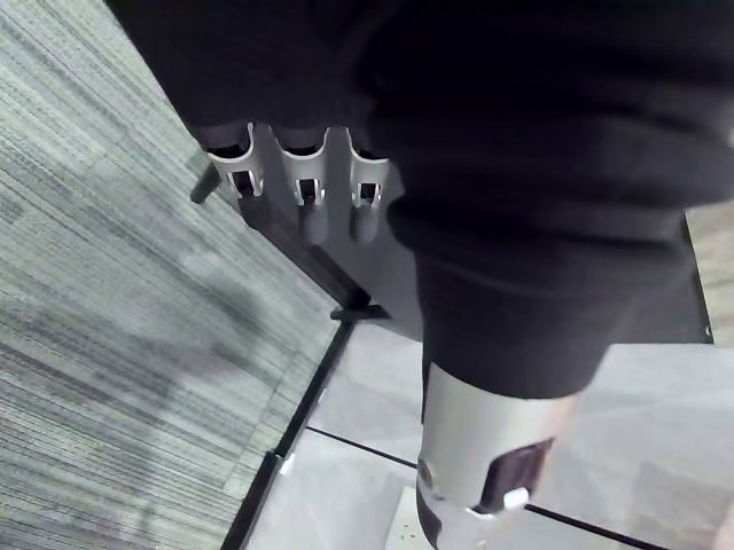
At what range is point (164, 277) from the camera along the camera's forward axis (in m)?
0.60

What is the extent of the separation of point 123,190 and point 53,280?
168mm

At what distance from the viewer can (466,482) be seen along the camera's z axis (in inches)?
2.60

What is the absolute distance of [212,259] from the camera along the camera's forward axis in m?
0.65

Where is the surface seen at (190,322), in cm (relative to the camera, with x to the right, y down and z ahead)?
(-33.1, 6.8, 62.1)

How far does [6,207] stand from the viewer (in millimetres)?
470

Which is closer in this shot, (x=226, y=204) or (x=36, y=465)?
(x=36, y=465)

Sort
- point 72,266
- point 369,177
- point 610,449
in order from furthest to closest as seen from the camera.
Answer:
point 72,266
point 610,449
point 369,177

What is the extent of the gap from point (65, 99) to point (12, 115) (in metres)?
0.07

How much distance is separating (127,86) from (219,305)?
0.39 metres

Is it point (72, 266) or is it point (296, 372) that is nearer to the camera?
point (72, 266)

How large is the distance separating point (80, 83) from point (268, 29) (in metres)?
0.70

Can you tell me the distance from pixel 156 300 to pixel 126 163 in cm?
22.9

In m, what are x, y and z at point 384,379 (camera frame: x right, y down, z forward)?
(0.018, 0.196, 0.710)

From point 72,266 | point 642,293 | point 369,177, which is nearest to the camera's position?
point 642,293

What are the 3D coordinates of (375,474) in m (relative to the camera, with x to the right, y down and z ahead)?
(-0.001, 0.310, 0.563)

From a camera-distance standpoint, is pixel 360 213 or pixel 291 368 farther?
pixel 291 368

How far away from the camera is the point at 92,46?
537 millimetres

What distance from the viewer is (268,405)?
0.71 meters

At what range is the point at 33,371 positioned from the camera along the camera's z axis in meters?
0.48

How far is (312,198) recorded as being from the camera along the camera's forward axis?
0.17 metres

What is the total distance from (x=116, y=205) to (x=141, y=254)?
8.4 centimetres

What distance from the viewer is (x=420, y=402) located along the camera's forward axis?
0.60m
